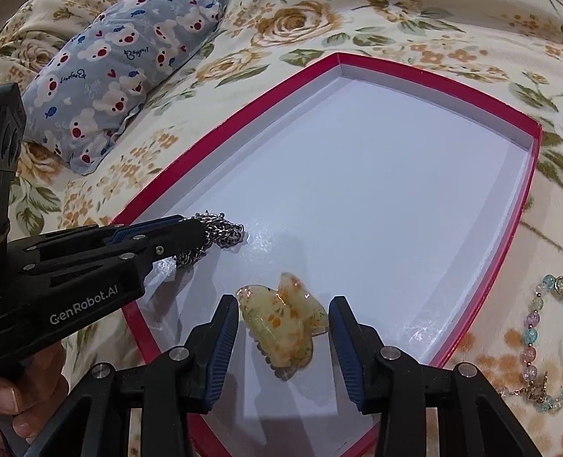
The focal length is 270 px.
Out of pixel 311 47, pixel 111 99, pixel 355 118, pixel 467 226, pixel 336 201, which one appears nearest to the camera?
pixel 467 226

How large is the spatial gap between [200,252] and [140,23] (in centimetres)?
57.7

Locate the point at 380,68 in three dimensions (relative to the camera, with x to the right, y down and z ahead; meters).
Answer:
(0.096, -0.155, 0.216)

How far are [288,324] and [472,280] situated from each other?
9.7cm

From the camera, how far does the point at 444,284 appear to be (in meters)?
0.12

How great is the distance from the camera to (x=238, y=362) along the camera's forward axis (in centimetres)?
13.0

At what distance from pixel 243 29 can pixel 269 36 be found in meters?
0.09

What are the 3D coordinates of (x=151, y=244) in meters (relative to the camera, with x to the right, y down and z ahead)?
(-0.067, 0.008, 0.129)

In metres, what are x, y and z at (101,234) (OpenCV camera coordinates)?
(-0.113, 0.004, 0.143)

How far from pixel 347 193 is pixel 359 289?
0.07m

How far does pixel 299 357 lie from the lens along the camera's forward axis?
0.11 meters

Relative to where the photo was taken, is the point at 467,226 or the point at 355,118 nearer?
the point at 467,226

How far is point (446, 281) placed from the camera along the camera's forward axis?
119mm

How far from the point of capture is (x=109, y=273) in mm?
89

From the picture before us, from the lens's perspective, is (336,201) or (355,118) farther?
(355,118)

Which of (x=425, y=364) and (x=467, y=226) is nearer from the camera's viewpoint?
(x=425, y=364)

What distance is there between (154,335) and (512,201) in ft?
0.80

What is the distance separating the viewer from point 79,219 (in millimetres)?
327

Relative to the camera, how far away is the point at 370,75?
230 mm

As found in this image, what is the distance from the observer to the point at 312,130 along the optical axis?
0.707 ft

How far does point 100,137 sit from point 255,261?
47.3 centimetres

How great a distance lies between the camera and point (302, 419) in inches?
4.08

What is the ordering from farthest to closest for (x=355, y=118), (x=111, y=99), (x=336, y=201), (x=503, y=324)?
(x=111, y=99)
(x=355, y=118)
(x=336, y=201)
(x=503, y=324)
